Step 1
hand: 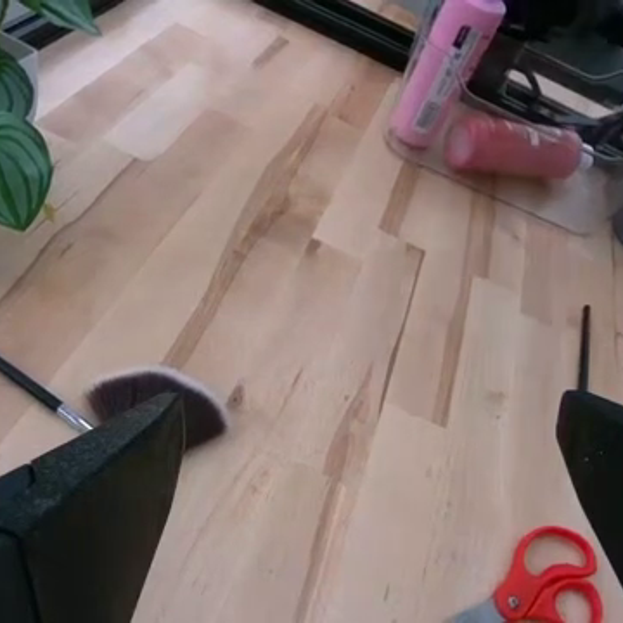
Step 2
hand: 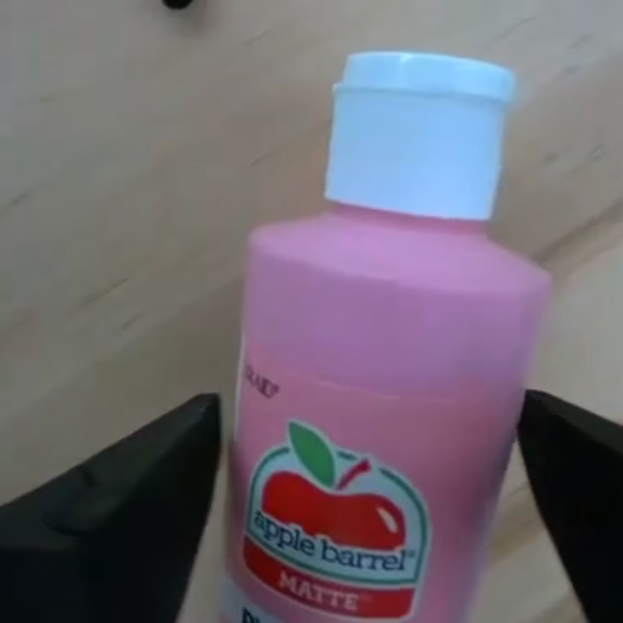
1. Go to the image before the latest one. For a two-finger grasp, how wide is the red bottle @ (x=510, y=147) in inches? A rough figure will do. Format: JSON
{"answer_in": 2}
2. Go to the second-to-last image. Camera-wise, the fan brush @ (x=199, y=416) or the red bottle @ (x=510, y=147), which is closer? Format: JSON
{"answer": "fan brush"}
